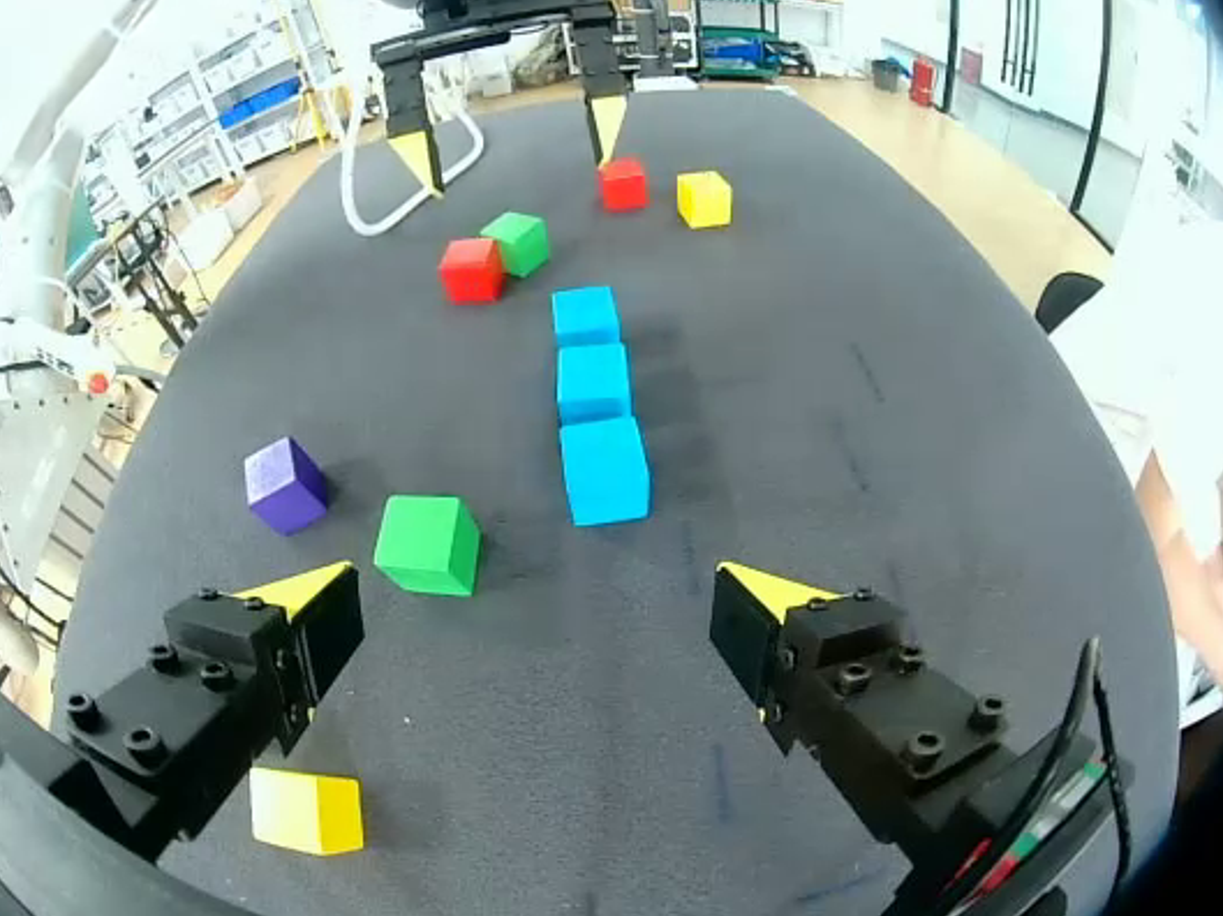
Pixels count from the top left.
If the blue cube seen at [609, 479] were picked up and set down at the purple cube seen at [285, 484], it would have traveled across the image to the left.
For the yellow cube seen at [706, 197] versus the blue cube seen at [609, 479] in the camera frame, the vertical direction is up.
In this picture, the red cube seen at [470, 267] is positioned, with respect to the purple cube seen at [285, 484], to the right.
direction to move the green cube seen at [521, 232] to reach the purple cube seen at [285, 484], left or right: left
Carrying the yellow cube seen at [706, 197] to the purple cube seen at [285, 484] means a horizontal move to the left in the frame.
